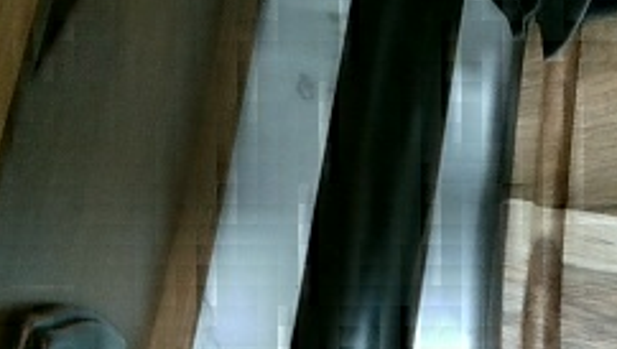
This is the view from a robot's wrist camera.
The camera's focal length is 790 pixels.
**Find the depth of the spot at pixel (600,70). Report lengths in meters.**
Looks like 0.207 m.

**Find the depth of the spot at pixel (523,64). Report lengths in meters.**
Looks like 0.210 m.

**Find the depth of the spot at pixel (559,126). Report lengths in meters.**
Looks like 0.205 m.

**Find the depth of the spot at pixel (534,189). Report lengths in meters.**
Looks like 0.202 m.

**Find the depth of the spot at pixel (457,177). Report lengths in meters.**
Looks like 0.207 m.

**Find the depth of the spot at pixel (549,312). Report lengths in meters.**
Looks like 0.195 m.

